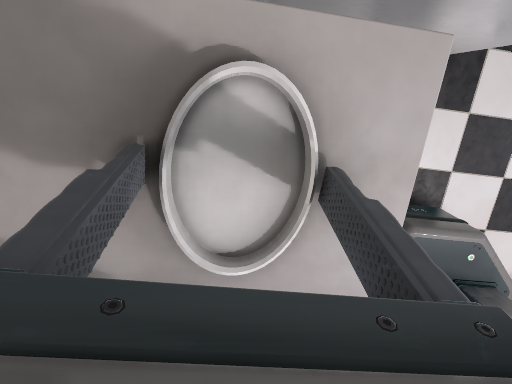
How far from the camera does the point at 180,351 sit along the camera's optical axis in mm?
61

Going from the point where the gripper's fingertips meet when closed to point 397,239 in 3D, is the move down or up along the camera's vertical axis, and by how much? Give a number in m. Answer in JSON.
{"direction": "down", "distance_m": 0.030}

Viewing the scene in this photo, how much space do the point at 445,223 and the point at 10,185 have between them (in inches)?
42.33

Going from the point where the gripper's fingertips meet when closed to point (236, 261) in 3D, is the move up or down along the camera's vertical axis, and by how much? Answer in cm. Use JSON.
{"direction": "down", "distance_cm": 5.6}

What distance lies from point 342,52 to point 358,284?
160 millimetres

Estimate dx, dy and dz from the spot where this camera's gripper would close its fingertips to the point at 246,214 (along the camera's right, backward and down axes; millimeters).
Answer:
(6, -10, 25)

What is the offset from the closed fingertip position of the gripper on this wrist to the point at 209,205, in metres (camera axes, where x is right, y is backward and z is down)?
(-0.017, -0.006, 0.019)

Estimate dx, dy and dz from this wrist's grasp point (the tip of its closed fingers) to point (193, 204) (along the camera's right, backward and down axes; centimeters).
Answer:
(-2.7, -0.5, 1.9)

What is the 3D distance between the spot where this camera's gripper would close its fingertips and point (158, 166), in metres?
0.049

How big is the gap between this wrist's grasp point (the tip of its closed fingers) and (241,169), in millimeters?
5

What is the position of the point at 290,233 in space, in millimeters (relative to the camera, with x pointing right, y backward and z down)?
(21, -211, 26)

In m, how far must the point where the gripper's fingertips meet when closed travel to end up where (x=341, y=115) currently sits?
0.076

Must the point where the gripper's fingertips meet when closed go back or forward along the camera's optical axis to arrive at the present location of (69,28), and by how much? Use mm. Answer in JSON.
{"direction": "back", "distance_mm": 22}

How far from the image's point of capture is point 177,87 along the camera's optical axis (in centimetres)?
20.0

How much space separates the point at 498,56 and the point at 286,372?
1.351 m

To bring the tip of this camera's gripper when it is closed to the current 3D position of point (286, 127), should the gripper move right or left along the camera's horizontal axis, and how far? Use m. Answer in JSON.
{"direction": "right", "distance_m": 0.031}

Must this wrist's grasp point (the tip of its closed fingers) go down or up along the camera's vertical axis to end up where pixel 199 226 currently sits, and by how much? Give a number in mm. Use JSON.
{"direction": "down", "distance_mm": 33}

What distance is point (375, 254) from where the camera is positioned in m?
0.135

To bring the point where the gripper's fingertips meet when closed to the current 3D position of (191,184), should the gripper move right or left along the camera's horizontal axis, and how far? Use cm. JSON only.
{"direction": "left", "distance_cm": 2.8}

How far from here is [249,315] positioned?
0.071 metres
